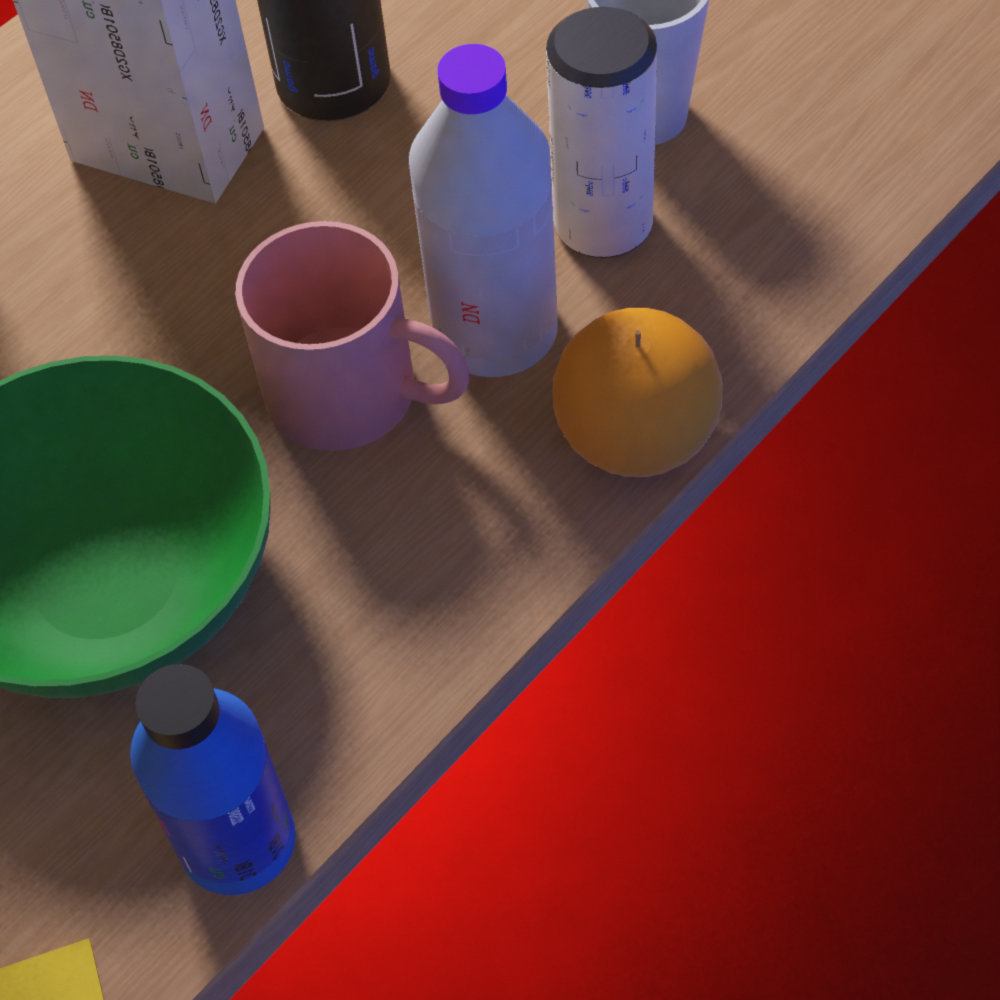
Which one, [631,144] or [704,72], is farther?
[704,72]

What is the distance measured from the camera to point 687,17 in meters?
0.962

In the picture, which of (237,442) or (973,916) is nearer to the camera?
(237,442)

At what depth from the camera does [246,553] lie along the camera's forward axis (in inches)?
34.92

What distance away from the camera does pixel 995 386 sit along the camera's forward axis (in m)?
1.782

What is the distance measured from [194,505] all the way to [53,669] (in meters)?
0.106

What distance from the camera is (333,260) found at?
0.938 m

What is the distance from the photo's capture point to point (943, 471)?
5.691 feet

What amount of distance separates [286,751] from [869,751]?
0.842 m

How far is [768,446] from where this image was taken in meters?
1.759

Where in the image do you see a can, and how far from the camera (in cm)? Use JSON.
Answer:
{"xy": [602, 129], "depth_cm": 91.7}

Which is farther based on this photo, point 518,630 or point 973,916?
point 973,916

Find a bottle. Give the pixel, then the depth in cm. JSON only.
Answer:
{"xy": [210, 782], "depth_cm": 73.9}

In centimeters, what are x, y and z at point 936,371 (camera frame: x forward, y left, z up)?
(179.5, -41.4, 12.2)

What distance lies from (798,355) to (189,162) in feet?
1.116

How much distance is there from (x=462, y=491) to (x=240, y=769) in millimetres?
231

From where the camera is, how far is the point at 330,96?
1046mm

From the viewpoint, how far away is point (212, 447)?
3.005 ft

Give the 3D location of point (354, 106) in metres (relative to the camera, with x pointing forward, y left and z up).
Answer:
(1.057, 0.081, 0.220)
